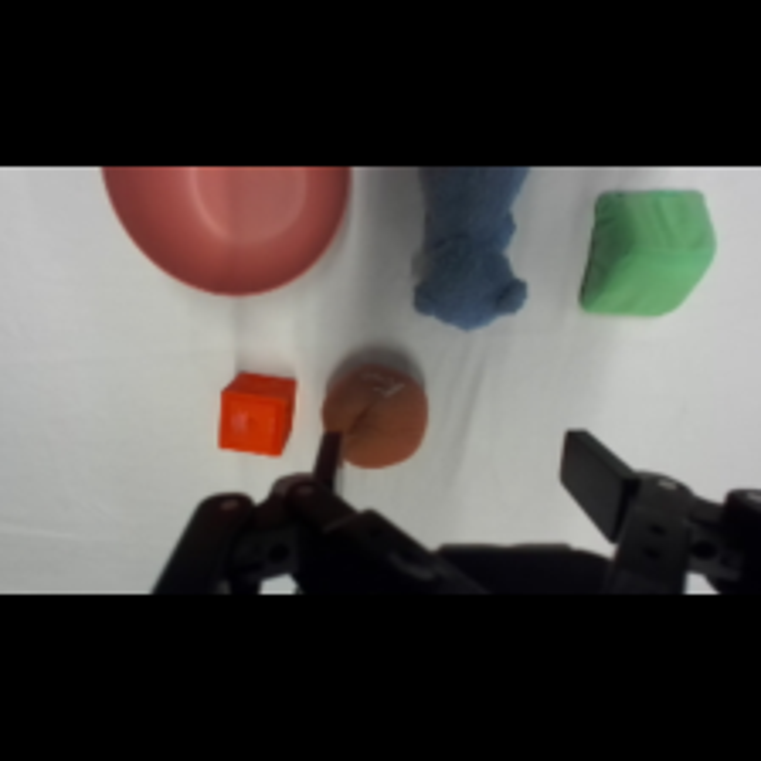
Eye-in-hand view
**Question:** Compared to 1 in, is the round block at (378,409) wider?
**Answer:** Yes

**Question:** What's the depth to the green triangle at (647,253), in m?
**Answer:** Looks like 0.302 m.

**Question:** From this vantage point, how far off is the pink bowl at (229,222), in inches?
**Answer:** I'd say 13.7 in.

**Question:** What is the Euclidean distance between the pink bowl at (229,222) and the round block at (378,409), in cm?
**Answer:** I'd say 20.2 cm.

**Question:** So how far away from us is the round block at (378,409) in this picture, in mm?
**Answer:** 333 mm, roughly.

